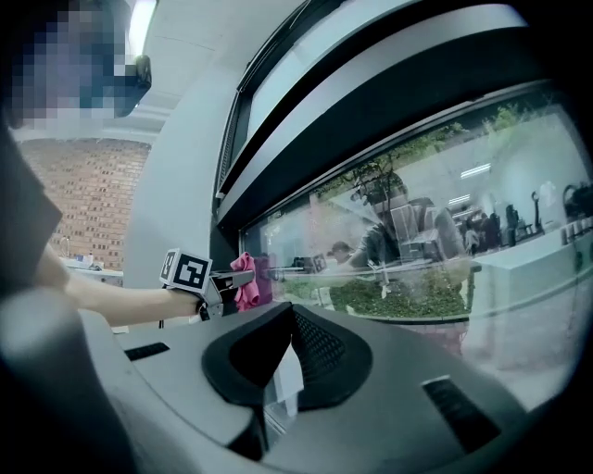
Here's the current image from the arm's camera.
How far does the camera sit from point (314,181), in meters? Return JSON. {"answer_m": 0.228}
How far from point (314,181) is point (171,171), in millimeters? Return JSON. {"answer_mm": 483}
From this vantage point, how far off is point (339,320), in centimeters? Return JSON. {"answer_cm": 7.4}
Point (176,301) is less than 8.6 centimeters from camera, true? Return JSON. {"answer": false}
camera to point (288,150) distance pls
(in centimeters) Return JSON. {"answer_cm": 16.1}
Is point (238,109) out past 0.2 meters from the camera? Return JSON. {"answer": true}
